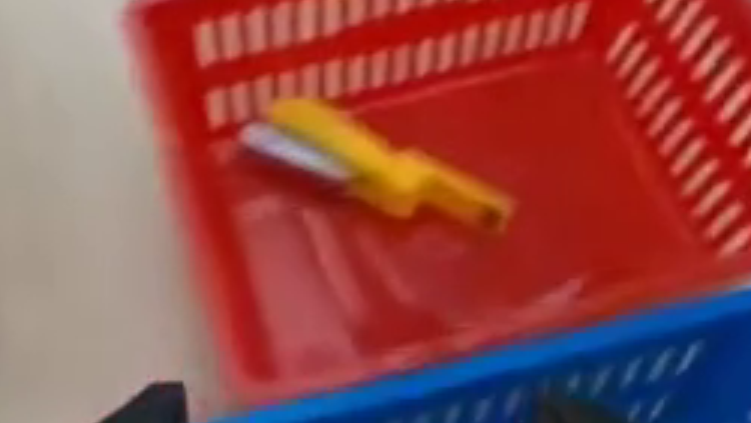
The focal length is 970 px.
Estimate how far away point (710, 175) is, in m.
0.27
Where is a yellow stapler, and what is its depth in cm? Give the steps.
Pixel: (370, 166)
Endpoints: (265, 117), (504, 224)
Apparent size = √((504 - 265)² + (224 - 117)²) = 262 px
Actual size ≈ 7.4 cm
Depth = focal length × actual size / apparent size = 970 × 7.4 / 262 = 27.4 cm
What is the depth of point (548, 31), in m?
0.30
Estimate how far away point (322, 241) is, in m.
0.28
